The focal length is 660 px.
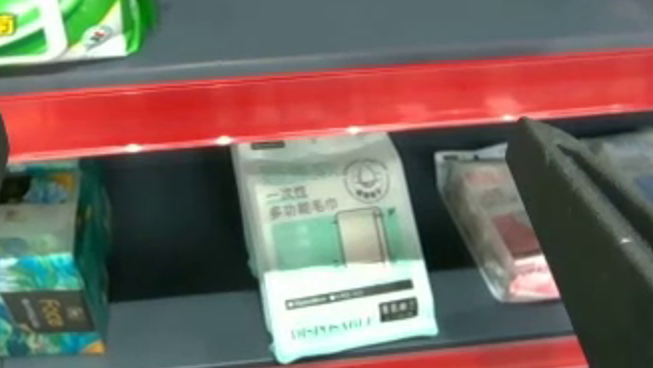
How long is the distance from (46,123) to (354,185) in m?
0.419

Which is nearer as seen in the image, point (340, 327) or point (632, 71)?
point (632, 71)

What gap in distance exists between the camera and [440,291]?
78.0 cm

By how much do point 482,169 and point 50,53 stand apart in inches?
24.47

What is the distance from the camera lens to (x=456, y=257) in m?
0.816

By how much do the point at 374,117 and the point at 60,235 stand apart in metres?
0.304

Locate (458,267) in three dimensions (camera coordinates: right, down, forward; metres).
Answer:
(0.149, 0.097, 0.809)

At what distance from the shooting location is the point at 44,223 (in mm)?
539

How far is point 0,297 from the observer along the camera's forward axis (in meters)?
0.560

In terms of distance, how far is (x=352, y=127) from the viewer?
1.290ft

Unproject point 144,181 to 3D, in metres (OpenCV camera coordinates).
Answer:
(-0.222, -0.003, 0.768)

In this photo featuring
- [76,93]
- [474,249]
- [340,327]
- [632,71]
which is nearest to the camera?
[76,93]

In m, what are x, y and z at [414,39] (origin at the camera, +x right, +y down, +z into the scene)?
(0.050, -0.086, 0.399)

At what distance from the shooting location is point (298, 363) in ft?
2.304

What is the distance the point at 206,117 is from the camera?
14.47 inches

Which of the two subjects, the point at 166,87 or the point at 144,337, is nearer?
the point at 166,87

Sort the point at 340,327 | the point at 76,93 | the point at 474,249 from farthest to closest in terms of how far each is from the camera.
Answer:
the point at 474,249
the point at 340,327
the point at 76,93

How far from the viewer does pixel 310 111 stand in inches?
15.04

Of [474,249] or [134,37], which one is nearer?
[134,37]

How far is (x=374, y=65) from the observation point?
0.388 meters

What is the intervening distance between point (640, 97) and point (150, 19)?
0.301 metres

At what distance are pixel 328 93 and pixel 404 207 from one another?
0.370 meters

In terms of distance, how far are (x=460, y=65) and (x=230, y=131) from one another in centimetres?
13.9
